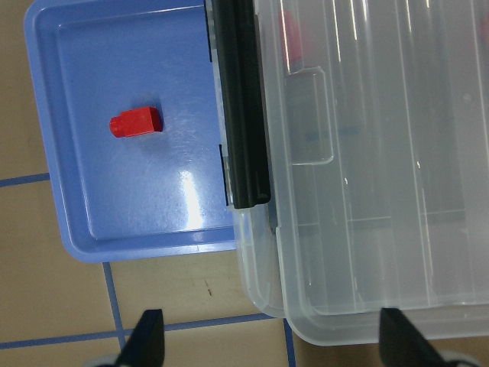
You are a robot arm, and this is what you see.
The horizontal and vertical correction to target the red block @ [138, 121] is 145 mm left and 105 mm up.
The red block @ [138, 121] appears at a camera distance of 434 mm.
